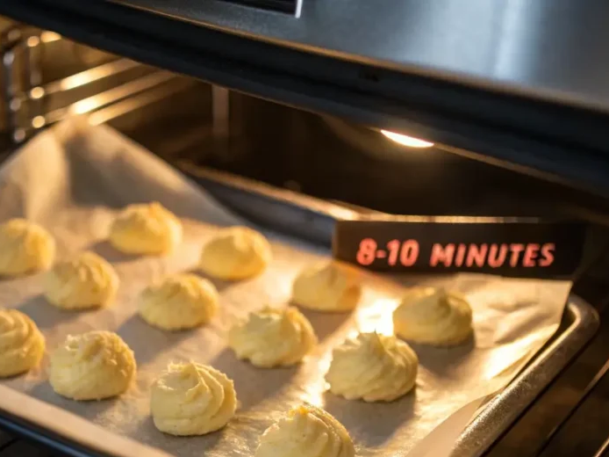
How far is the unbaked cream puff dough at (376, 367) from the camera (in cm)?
51.2
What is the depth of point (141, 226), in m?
0.636
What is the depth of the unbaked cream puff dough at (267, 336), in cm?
54.2
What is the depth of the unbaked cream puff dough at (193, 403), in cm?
48.8
